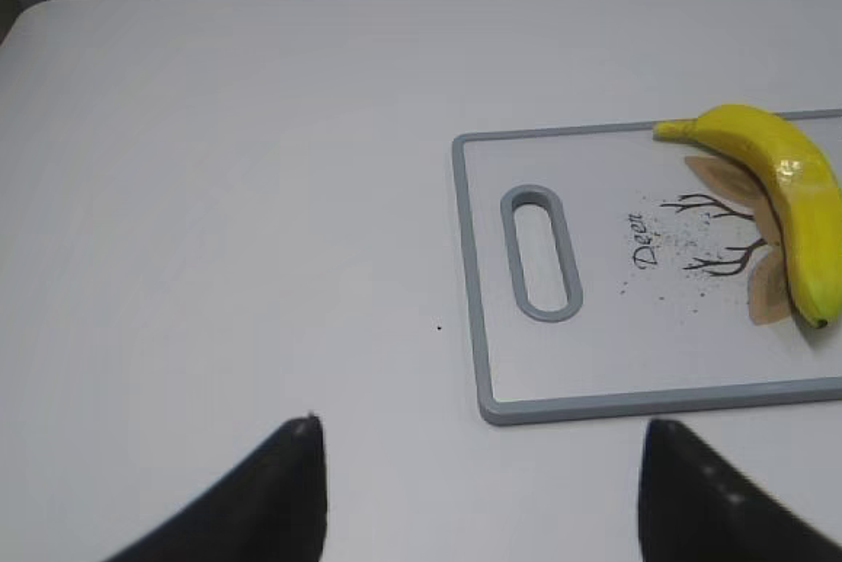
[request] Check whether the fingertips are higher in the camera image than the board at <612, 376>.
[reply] no
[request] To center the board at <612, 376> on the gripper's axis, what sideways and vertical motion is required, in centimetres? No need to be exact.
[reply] right 7, then down 11
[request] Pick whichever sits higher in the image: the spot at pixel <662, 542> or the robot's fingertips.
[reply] the robot's fingertips
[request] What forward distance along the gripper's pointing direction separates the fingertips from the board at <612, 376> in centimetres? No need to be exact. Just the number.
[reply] 24
